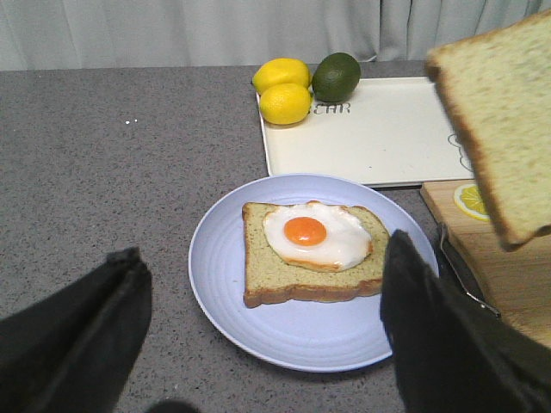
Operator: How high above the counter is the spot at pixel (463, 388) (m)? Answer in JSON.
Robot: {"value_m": 0.251}
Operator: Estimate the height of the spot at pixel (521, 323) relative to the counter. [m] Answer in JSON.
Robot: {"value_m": 0.017}
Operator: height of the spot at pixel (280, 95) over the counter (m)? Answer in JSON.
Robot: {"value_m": 0.050}
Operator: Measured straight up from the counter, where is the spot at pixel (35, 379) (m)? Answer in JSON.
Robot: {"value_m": 0.258}
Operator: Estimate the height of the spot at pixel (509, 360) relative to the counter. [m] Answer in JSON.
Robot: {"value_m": 0.263}
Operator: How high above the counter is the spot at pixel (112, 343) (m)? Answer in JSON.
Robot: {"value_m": 0.243}
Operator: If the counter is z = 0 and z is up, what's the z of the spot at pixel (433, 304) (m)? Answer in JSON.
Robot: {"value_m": 0.253}
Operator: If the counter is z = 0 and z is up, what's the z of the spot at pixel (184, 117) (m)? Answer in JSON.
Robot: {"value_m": 0.000}
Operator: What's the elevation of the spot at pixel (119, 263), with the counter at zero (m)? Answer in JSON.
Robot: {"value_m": 0.248}
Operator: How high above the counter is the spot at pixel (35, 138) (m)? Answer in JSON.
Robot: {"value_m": 0.000}
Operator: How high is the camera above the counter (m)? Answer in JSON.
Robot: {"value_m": 0.327}
